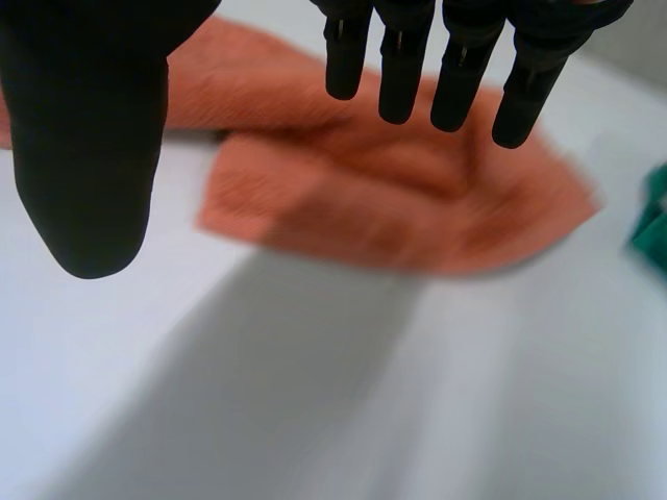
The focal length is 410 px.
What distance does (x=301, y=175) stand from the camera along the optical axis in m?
0.27

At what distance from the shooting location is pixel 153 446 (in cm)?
17.0

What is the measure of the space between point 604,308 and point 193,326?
0.26 meters

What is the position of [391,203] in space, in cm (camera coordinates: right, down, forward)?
(4.1, -2.9, 27.4)

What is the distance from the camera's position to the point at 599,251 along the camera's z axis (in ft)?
1.02

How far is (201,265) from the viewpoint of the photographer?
8.73 inches

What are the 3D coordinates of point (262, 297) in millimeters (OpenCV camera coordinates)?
(-36, 27, 217)

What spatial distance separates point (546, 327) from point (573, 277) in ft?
0.19

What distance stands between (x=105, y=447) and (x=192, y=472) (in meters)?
0.04

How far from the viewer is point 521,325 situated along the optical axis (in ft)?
0.81

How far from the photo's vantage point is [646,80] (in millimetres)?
573

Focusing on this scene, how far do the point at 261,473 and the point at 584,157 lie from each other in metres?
0.41

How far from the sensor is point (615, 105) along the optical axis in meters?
0.51

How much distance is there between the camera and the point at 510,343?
0.24 metres

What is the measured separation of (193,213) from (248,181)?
0.128ft

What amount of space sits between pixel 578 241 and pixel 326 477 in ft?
0.85

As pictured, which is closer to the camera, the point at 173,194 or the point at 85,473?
the point at 85,473

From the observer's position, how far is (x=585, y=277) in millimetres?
289

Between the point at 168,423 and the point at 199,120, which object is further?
the point at 199,120

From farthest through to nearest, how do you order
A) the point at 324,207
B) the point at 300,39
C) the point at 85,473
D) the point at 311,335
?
the point at 300,39 → the point at 324,207 → the point at 311,335 → the point at 85,473

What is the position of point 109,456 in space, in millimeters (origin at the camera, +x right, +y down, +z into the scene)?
(-89, 85, 165)

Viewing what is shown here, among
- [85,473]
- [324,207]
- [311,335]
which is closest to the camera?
[85,473]

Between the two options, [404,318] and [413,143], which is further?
[413,143]
